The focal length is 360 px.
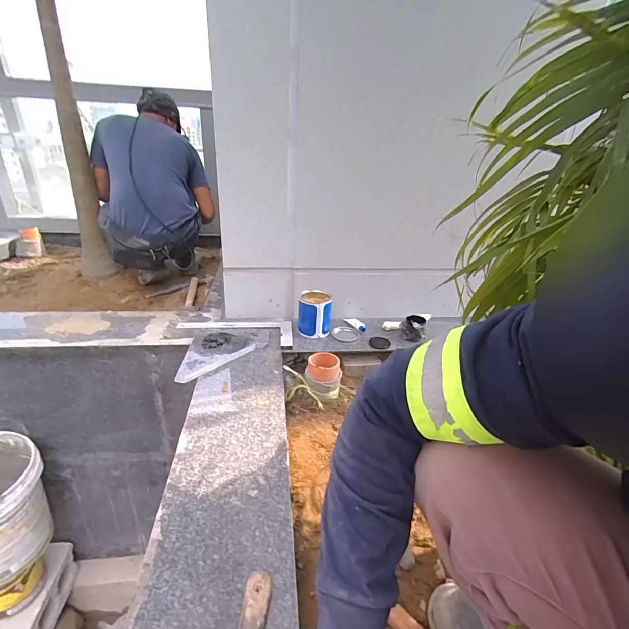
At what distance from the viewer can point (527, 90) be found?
48.9 centimetres

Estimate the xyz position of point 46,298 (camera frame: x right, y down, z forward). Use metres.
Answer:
(-1.185, -0.069, 1.587)

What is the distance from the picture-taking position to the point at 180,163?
157.4cm

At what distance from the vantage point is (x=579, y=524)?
0.823ft

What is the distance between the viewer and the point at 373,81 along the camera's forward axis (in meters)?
0.720

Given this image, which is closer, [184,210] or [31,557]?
[31,557]

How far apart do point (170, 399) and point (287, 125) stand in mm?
901

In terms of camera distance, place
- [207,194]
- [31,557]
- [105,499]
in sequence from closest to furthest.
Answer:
[31,557], [105,499], [207,194]

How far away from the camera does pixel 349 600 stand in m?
0.256

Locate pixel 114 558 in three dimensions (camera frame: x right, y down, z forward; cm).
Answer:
(-79.6, 97.3, 143.4)

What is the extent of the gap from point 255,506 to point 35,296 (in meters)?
1.587

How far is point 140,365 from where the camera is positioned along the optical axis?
3.482ft

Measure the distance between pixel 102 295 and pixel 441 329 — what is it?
4.731 feet

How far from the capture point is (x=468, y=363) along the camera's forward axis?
26.4cm

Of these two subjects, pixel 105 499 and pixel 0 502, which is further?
pixel 105 499

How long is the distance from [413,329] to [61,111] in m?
1.707

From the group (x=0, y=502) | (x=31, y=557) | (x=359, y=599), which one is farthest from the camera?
(x=31, y=557)

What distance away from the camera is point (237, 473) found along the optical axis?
0.649 meters

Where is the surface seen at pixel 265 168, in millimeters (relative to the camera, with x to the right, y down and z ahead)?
(-144, -432, 1064)

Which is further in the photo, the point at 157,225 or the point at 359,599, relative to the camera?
the point at 157,225

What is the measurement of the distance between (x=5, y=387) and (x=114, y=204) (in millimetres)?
752

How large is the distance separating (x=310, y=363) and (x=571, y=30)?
777 mm

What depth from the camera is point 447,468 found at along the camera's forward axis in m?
0.272
